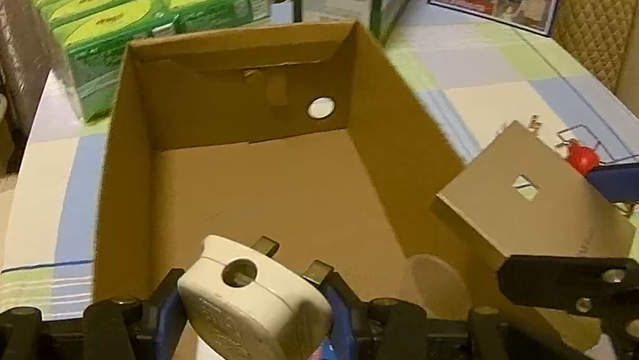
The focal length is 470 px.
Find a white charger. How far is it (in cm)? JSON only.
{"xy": [253, 309], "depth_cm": 11.3}
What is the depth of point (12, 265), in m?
0.37
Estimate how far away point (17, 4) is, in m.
1.37
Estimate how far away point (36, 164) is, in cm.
46.8
